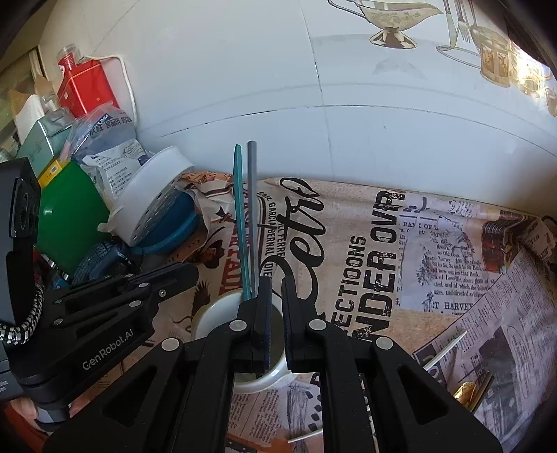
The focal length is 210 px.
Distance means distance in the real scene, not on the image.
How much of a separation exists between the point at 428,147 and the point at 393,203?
0.313ft

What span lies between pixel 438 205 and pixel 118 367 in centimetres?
54.3

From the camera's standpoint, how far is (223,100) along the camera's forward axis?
0.905ft

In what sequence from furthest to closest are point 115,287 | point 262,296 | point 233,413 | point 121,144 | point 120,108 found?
point 120,108 → point 121,144 → point 233,413 → point 115,287 → point 262,296

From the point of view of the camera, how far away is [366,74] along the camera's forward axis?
18.3 centimetres

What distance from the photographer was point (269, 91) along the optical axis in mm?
245

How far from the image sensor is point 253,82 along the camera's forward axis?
0.24m

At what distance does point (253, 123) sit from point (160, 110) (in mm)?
196

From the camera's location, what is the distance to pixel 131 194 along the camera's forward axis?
9.66 inches

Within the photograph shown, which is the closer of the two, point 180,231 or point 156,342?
point 156,342

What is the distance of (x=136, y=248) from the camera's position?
1.042 ft

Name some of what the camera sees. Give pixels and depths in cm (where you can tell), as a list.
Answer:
- green vessel (70, 216)
- white perforated container (150, 195): 25.8 cm
- pale slim stick (447, 347)
- chopsticks (240, 223)

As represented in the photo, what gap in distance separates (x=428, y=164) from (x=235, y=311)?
300 millimetres

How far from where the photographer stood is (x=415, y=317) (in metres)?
0.20

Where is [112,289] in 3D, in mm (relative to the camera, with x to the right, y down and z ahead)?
(-114, 42, 118)

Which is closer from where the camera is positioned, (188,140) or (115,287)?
(115,287)

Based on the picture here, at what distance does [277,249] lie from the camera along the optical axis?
0.32m

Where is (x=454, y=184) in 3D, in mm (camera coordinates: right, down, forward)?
(267, -67, 225)
